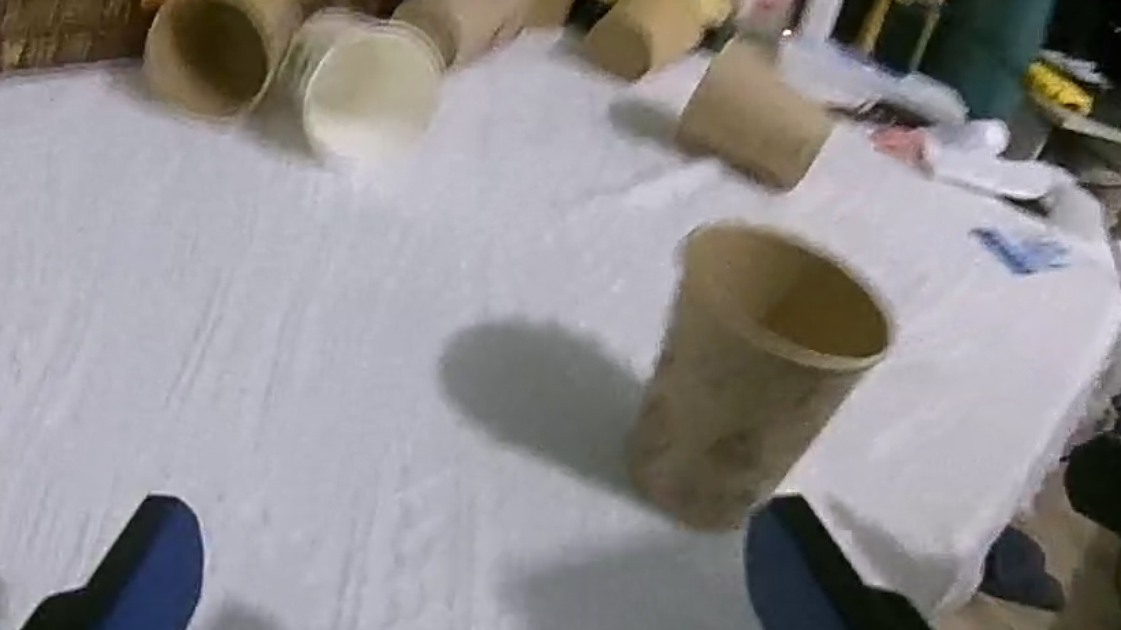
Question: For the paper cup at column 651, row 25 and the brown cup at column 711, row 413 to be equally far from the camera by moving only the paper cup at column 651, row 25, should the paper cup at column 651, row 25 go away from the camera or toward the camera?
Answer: toward the camera

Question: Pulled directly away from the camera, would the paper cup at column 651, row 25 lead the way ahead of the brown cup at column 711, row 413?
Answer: yes

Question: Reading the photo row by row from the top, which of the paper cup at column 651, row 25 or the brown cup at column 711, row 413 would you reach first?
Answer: the paper cup

